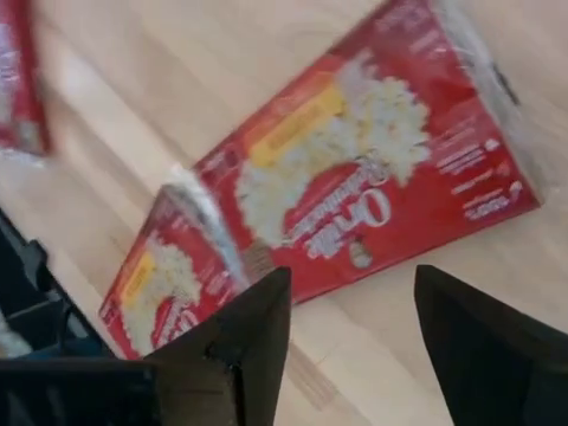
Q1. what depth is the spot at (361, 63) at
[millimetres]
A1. 162 mm

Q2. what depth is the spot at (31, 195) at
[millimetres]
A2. 396 mm

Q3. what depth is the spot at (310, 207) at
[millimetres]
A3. 194 mm

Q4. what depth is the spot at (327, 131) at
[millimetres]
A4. 179 mm

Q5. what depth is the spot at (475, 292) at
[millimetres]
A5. 81 mm

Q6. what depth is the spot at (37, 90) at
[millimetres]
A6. 334 mm

